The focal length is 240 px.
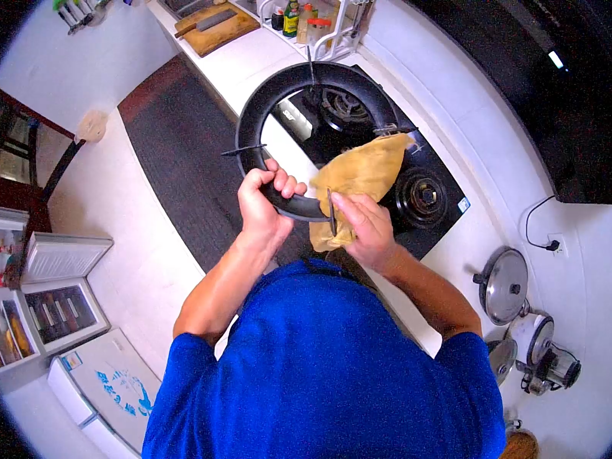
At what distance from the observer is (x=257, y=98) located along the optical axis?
0.296 meters

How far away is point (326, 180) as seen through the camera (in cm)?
39.5

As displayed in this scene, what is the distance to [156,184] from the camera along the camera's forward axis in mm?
1479

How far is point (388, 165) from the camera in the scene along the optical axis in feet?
1.046

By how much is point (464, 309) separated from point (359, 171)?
1.012 ft

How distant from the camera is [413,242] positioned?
751 mm

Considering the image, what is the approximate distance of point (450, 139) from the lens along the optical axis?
0.749 m

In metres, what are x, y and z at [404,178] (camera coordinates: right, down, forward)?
(0.344, -0.178, 0.757)

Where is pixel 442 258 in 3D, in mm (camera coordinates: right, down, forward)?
(517, 112, 783)

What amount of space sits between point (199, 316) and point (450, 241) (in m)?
0.866

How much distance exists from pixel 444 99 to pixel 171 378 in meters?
1.072

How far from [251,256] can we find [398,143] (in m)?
0.266

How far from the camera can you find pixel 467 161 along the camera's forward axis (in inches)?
29.11

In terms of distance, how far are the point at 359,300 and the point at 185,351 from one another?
29.8 cm

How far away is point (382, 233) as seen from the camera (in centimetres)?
30.0

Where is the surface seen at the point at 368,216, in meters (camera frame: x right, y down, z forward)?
(0.080, -0.017, 0.296)

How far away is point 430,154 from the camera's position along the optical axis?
0.757m
